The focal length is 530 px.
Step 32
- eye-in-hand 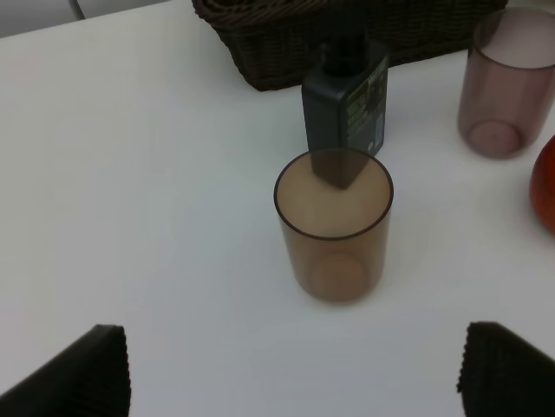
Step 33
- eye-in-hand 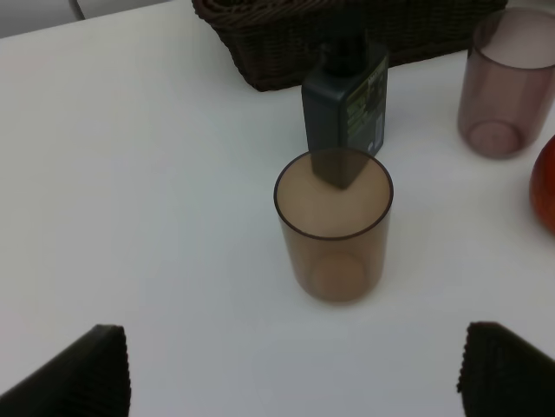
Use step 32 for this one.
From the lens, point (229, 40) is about 468 mm away.
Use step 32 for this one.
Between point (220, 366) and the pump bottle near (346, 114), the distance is 195 mm.
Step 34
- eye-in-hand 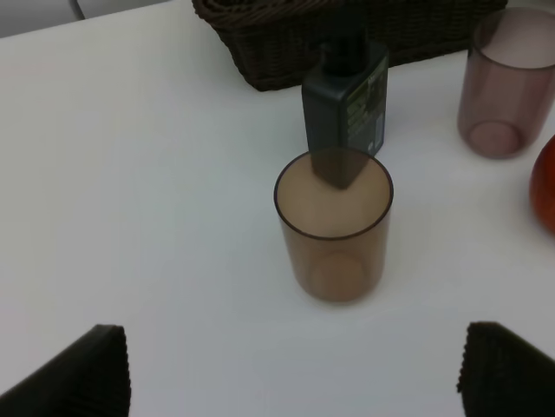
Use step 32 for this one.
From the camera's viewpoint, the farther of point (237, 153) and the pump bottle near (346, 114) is point (237, 153).
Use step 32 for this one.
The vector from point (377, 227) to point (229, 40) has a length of 245 mm.
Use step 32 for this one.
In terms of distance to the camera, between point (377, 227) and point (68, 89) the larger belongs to point (68, 89).
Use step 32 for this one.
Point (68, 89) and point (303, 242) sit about 372 mm from each other.
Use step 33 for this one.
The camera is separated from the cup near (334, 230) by 383 mm.
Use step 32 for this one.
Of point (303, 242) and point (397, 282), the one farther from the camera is point (397, 282).
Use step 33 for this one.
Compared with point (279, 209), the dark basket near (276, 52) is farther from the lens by 151 mm.
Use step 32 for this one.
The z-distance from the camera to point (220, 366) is 364 mm.
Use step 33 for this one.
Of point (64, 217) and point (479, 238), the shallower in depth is point (479, 238).
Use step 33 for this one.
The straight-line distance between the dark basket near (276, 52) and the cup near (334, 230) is 189 mm.
